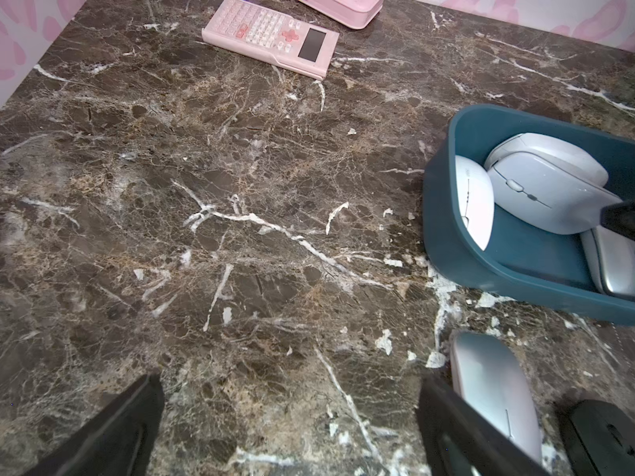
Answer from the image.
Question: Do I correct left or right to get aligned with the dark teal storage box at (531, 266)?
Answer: Going by the photo, right.

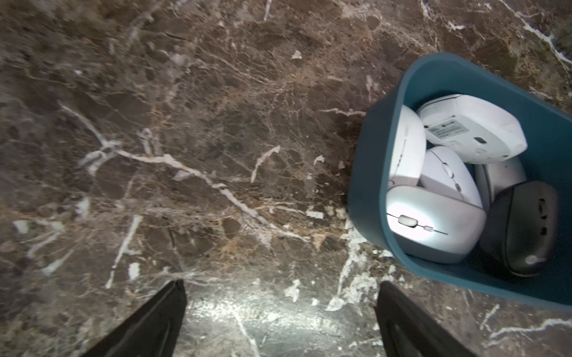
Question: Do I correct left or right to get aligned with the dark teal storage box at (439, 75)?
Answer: Going by the photo, right.

